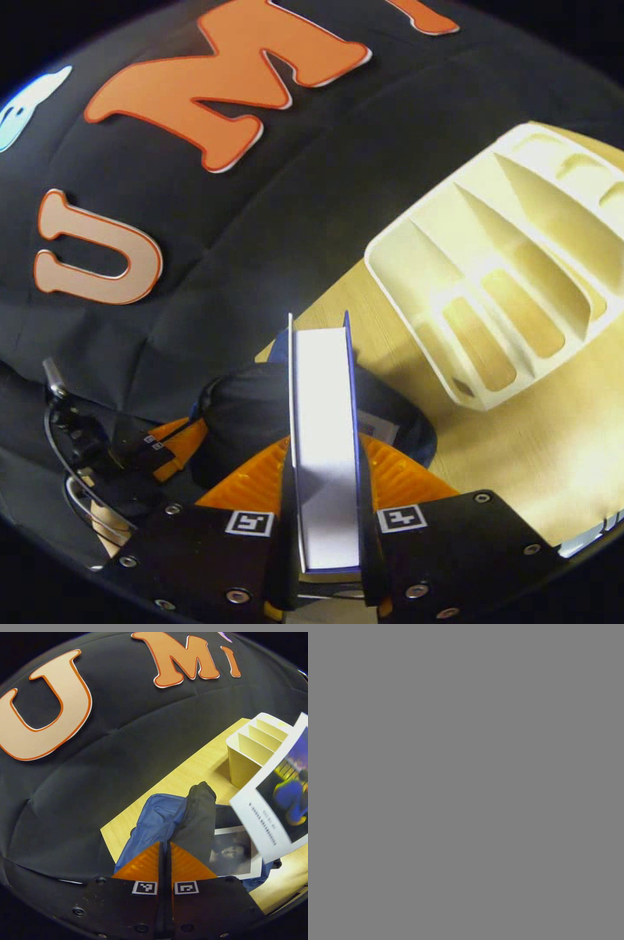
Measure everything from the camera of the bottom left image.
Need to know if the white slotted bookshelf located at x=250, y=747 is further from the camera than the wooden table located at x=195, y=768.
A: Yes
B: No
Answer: B
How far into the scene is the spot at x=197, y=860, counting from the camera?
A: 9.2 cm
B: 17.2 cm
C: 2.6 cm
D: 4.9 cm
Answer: A
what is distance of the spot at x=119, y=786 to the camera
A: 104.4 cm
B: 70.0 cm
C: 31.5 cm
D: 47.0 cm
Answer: D
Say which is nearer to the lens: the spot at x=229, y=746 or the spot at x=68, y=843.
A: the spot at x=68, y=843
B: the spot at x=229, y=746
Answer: B
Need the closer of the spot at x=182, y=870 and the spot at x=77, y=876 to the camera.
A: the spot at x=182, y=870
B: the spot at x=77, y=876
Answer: A
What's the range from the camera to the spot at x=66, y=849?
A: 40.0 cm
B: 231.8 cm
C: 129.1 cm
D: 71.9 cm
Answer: A
